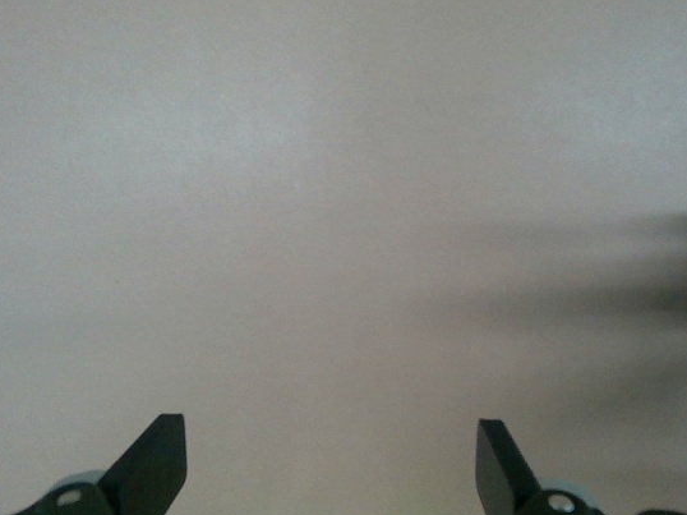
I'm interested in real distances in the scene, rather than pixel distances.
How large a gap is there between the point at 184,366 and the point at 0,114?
0.389 metres

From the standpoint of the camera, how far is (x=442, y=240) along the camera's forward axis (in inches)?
24.15

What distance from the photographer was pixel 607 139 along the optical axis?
580 mm

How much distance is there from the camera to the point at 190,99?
60.9 cm

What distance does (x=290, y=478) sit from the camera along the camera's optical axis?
680mm

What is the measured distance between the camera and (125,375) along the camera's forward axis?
67.3cm

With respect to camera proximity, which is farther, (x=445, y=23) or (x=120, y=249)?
(x=120, y=249)

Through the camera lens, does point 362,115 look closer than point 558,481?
Yes

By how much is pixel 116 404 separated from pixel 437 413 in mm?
434

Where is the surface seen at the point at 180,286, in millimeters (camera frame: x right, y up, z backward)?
(-210, -38, -647)

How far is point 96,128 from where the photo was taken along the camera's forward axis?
24.50 inches

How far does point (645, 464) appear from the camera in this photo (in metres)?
0.640

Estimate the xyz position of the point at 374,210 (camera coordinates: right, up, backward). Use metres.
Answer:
(0.039, 0.059, -0.614)

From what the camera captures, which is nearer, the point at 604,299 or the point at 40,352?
the point at 604,299

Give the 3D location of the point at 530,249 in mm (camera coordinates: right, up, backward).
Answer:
(233, 10, -607)

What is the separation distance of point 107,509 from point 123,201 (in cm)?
59.2

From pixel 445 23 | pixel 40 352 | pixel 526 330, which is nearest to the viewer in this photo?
pixel 445 23

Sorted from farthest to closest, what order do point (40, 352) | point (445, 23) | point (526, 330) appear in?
point (40, 352) → point (526, 330) → point (445, 23)

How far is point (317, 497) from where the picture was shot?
681mm

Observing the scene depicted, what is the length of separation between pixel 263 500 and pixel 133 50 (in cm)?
61.0

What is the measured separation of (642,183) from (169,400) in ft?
2.195

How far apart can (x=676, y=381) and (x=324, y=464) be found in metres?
0.475

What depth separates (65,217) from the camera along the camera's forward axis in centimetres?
64.4
